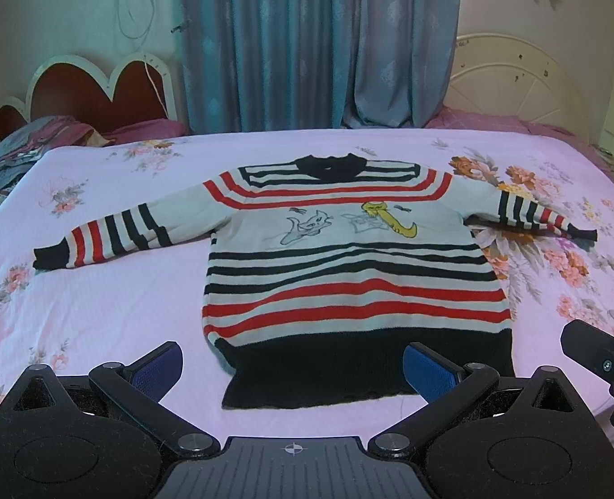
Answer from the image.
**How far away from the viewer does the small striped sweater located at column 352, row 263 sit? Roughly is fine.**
44 centimetres

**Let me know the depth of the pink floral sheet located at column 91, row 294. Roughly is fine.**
40 centimetres

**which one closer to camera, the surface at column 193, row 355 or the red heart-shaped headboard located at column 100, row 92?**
The surface at column 193, row 355

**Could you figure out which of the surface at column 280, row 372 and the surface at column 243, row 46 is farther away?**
The surface at column 243, row 46

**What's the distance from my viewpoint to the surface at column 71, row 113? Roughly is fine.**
152 centimetres

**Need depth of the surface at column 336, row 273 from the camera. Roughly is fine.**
43 centimetres

